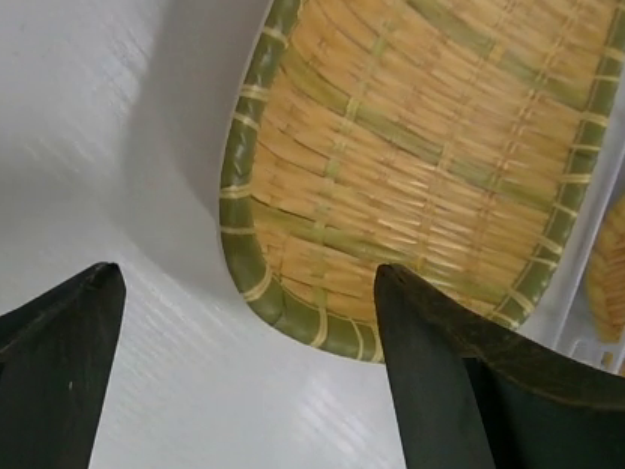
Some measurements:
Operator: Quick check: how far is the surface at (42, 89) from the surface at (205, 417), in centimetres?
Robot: roughly 12.5 centimetres
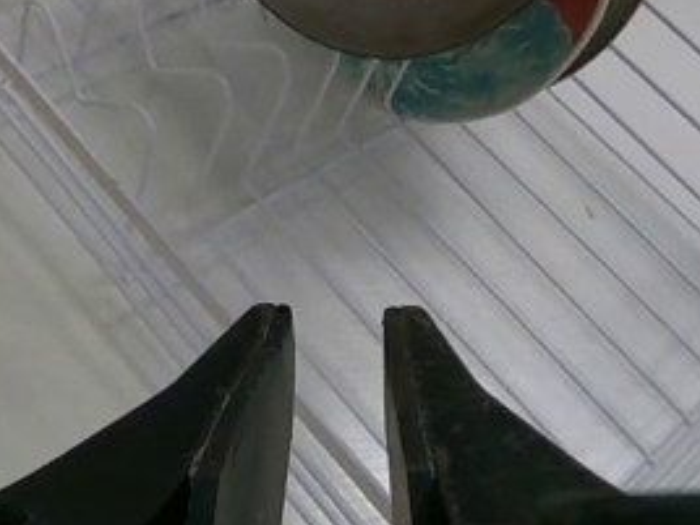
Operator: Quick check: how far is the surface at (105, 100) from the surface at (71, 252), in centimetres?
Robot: roughly 8.8 centimetres
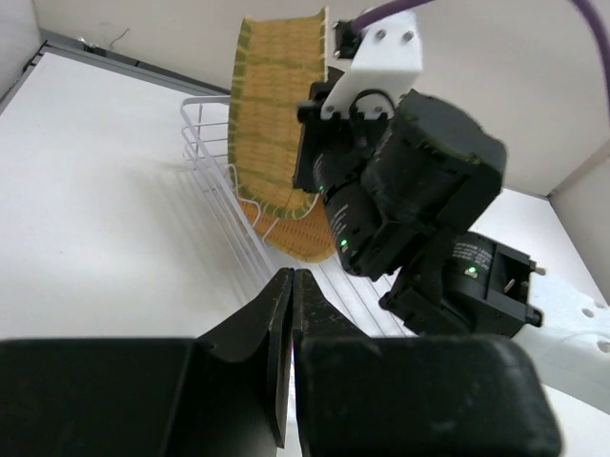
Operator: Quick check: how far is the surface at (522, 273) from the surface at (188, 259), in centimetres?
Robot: roughly 36.5 centimetres
